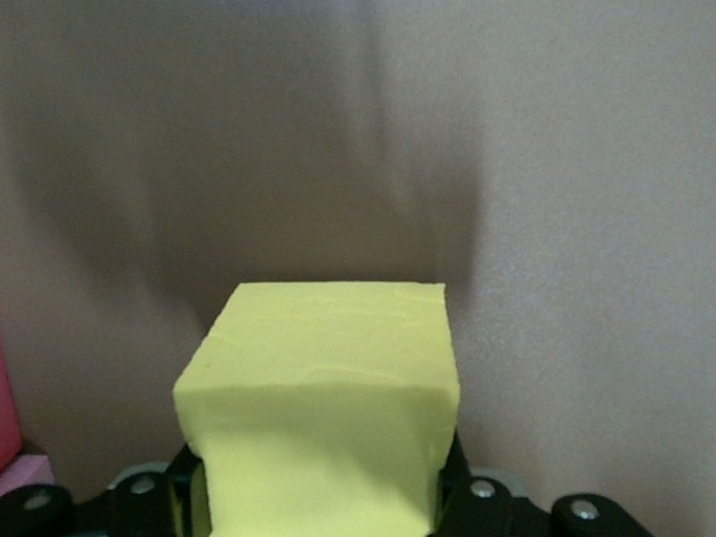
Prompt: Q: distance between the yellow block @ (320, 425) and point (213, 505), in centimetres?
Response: approx. 3.5 centimetres

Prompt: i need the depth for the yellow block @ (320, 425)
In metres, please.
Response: approx. 0.120 metres

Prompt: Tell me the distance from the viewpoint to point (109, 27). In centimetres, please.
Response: approx. 15.7 centimetres

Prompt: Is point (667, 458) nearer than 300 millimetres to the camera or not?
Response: yes

